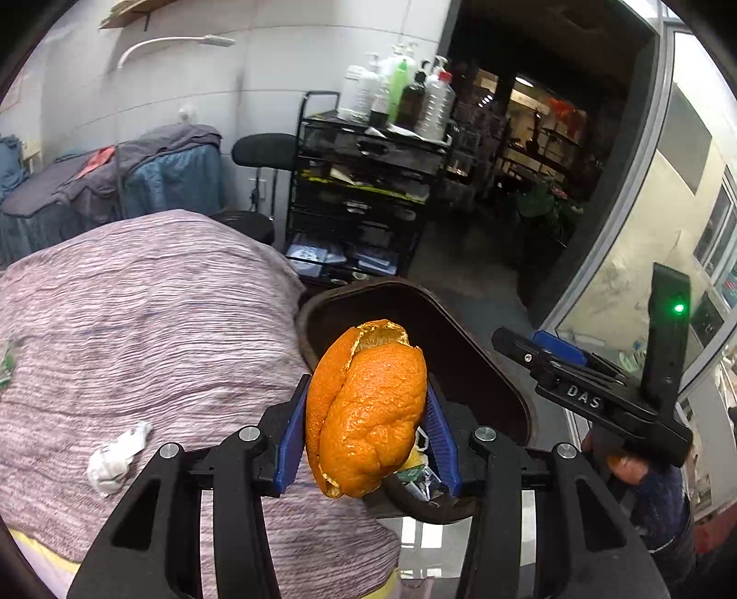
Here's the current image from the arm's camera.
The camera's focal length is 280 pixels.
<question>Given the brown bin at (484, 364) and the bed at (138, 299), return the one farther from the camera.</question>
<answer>The brown bin</answer>
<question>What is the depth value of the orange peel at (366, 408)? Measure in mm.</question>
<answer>About 88 millimetres</answer>
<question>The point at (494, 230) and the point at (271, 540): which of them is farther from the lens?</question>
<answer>The point at (494, 230)</answer>
